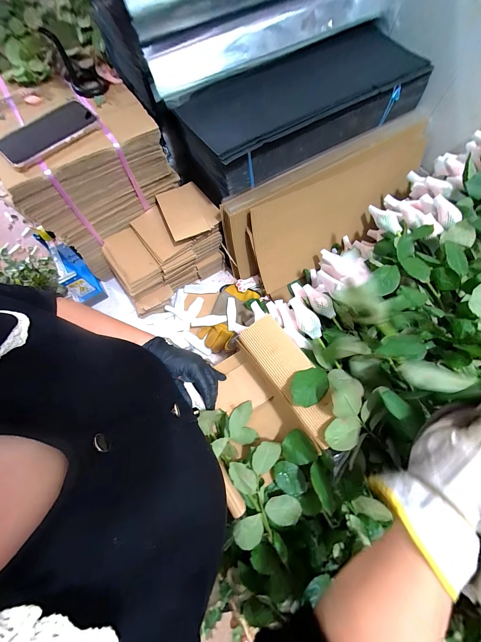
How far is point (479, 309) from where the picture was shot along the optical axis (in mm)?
370

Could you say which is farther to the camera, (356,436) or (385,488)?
(356,436)

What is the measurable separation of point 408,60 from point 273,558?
1193 mm

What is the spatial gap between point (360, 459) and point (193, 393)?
28.9 cm

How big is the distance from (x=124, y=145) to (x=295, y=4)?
430 mm

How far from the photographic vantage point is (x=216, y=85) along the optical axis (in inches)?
18.99

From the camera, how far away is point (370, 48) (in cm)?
59.7

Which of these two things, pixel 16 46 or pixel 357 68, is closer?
pixel 16 46

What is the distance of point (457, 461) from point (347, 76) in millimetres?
918

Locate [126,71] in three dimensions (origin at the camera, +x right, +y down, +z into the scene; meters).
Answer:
(-0.233, -0.509, 0.476)

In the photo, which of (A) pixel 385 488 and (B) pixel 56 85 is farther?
(B) pixel 56 85

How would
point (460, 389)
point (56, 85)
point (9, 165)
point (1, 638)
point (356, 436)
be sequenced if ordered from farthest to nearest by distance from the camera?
point (56, 85), point (9, 165), point (356, 436), point (460, 389), point (1, 638)

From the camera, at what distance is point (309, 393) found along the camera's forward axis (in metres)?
0.337

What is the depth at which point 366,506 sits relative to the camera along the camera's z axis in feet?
1.198

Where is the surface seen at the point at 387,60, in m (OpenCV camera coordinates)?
(0.403, -0.714, 0.641)

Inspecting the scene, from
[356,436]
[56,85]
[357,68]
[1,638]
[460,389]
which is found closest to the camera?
[1,638]

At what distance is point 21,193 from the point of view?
0.387 m

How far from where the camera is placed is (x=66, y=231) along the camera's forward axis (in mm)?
475

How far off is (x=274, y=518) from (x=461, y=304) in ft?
1.544

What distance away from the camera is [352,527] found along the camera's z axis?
0.361 m

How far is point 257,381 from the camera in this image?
43.4 cm

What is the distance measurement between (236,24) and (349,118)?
0.278m

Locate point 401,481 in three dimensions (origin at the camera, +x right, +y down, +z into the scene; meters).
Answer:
(0.161, 0.160, 0.233)
